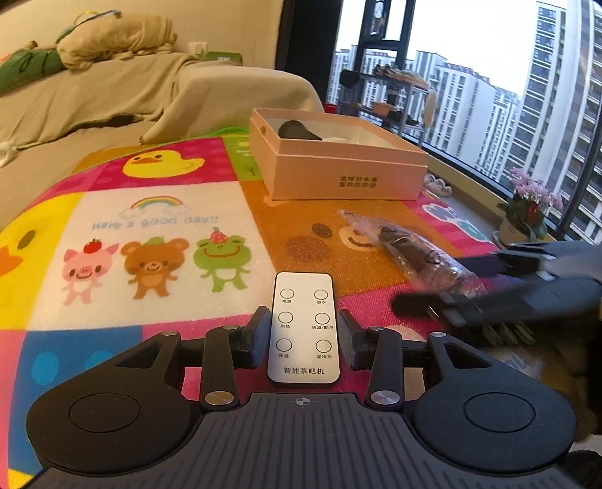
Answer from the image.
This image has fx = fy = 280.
> Tell me which of point (351, 304) and point (430, 298) sits nearer to the lens.
Point (430, 298)
> From the camera's point of view, which is nearer: point (299, 215) or point (449, 381)?
Point (449, 381)
> Which one is deeper in the image, point (397, 350) or point (112, 303)?
Point (112, 303)
> For this image, is point (220, 342) less than 7 inches away from the camera?
Yes
> How far does point (449, 381) sit from point (430, 298)?
3.9 inches
> Now find how far point (351, 304) is from point (112, 303).
6.5 inches
